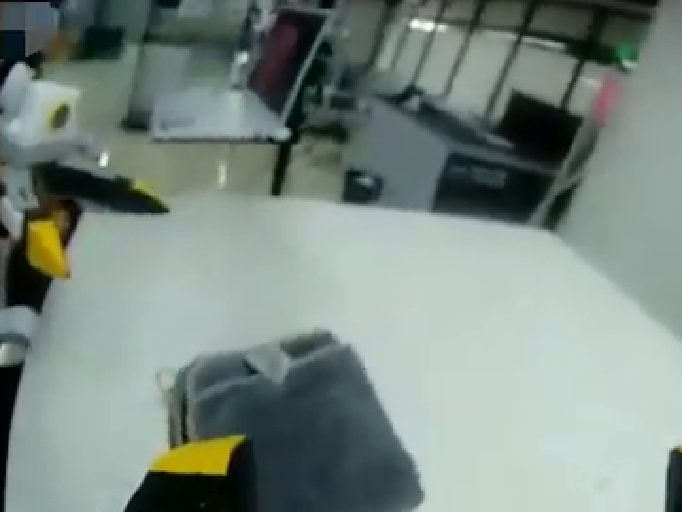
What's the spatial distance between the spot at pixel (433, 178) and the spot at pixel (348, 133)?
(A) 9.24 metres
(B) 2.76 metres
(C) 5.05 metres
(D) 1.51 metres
D
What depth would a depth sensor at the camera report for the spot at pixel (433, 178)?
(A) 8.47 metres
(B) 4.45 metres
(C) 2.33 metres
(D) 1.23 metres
C
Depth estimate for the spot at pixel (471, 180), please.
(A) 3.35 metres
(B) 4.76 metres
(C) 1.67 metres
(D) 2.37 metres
D
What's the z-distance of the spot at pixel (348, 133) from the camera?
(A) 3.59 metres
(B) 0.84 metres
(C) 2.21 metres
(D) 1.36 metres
A
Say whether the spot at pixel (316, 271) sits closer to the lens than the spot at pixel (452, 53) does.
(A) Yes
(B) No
A
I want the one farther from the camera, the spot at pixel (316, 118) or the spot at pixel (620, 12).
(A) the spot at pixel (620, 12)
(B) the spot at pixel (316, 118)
B
